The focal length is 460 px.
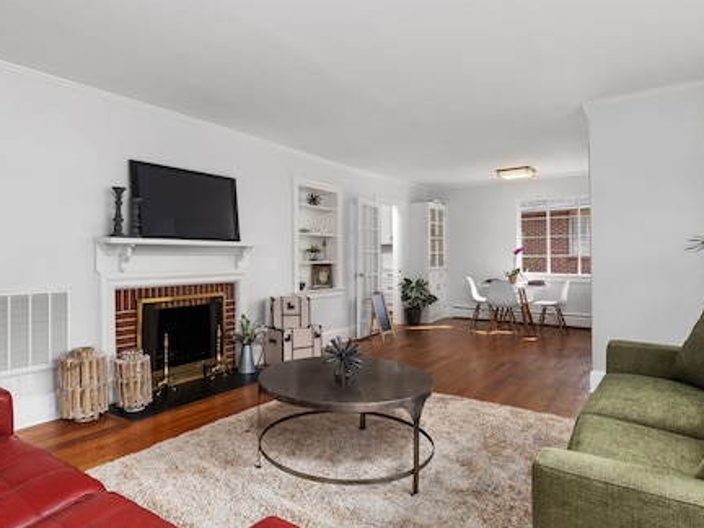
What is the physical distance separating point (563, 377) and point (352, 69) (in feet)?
11.1

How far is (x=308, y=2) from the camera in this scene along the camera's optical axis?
231 centimetres

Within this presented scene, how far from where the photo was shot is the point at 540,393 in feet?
13.1

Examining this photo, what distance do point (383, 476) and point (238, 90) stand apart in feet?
9.31

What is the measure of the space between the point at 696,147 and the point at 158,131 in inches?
169

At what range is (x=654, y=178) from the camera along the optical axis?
3927mm

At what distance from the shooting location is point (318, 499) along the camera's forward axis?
213 cm

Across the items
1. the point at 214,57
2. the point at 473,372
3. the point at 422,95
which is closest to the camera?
the point at 214,57

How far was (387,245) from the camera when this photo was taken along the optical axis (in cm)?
783

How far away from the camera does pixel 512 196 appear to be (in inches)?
321

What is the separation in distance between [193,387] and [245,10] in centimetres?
294

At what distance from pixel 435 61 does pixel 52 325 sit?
10.5 feet

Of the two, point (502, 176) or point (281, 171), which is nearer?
point (281, 171)

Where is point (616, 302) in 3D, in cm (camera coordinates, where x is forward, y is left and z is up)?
(401, -215, -32)

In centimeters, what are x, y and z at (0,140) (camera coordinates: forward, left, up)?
(278, 231, 81)

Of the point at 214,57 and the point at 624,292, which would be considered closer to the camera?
the point at 214,57

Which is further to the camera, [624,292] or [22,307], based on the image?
[624,292]

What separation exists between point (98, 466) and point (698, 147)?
4.70 metres

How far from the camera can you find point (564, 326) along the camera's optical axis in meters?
7.28

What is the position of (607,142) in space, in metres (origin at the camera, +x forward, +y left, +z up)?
(4.11, -2.12, 1.02)

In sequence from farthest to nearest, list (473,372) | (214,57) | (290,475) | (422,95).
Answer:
(473,372) → (422,95) → (214,57) → (290,475)

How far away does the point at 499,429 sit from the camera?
10.2 ft

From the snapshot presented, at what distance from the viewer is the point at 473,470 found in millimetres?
2501
